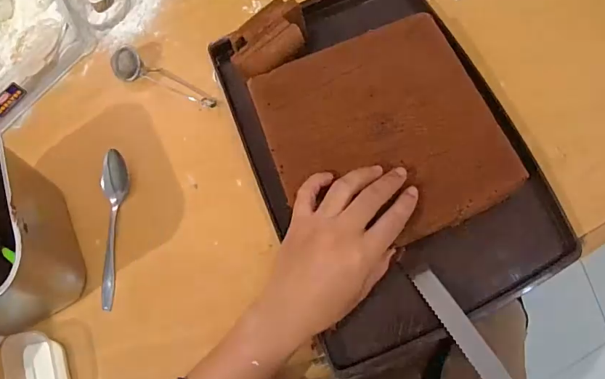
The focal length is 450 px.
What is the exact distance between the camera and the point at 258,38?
0.414 m

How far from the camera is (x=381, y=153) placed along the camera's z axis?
36.5 cm

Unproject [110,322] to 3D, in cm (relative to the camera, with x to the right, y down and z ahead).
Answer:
(-19.4, 13.9, 41.3)

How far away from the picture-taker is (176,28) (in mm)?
512

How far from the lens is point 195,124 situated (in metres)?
0.464

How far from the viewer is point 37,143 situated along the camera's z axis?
487mm

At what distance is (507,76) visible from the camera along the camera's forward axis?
16.57 inches

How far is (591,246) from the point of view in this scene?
36.3cm

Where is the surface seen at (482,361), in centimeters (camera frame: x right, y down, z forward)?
(14.0, 13.5, 31.0)

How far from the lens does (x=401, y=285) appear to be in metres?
0.379

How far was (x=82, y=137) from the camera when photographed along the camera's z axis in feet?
1.575
